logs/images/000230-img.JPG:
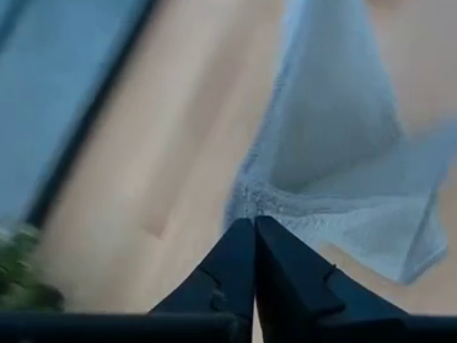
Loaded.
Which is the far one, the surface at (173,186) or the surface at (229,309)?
the surface at (173,186)

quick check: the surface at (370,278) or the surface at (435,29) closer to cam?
the surface at (370,278)

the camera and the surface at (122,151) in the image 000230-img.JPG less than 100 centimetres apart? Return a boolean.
true

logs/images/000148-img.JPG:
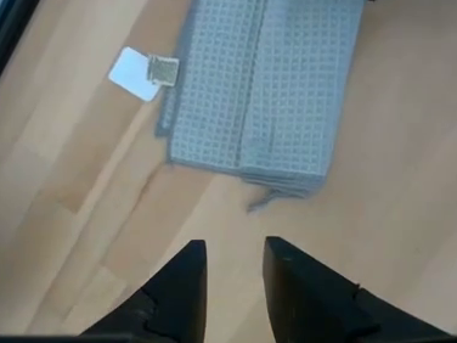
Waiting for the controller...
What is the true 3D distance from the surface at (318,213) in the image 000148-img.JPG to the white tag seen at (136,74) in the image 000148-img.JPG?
20.5 centimetres

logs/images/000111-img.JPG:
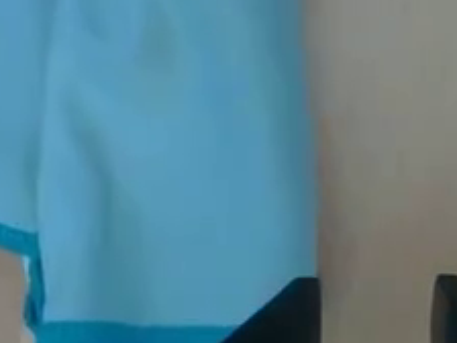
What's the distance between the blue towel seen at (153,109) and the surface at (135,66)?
1.2 centimetres

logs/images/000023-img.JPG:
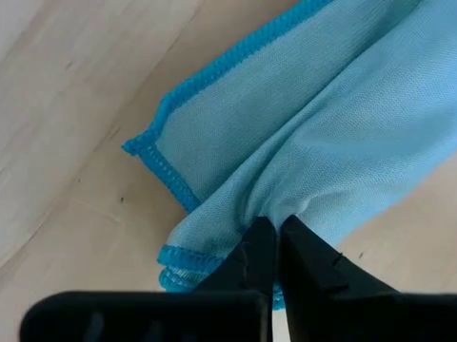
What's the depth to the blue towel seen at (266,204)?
11.1 centimetres

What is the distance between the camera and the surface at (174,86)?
10.1 centimetres

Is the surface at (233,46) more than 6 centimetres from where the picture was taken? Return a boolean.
true

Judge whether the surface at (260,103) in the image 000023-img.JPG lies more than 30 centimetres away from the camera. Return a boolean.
false

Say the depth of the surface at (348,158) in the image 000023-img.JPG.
11.3 centimetres

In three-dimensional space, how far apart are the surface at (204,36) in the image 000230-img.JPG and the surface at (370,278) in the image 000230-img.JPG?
34.5 centimetres

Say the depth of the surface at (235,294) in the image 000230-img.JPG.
6.6 centimetres

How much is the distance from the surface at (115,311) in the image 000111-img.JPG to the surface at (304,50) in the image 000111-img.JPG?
8.3 centimetres

